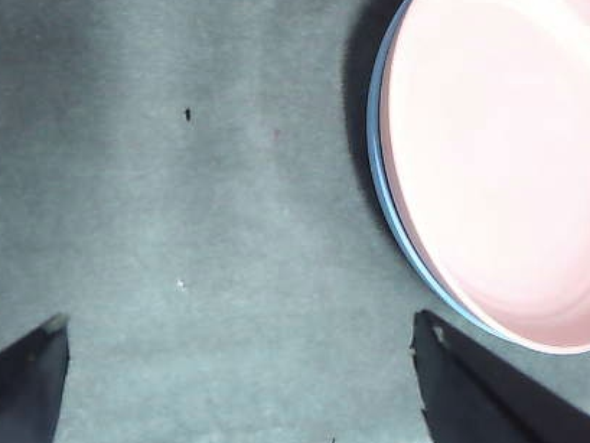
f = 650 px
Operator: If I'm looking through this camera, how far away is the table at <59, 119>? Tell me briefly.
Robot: It's about 250 mm away.
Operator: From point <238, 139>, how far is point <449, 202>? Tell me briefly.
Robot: roughly 112 mm
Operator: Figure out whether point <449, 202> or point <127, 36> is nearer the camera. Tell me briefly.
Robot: It looks like point <127, 36> is nearer.
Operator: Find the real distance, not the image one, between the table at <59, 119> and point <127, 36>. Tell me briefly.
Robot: Roughly 46 mm.
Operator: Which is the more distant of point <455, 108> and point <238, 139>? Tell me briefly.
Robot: That's point <455, 108>.
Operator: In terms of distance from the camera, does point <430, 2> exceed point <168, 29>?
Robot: Yep
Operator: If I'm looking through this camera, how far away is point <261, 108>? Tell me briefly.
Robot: It's roughly 294 mm from the lens.
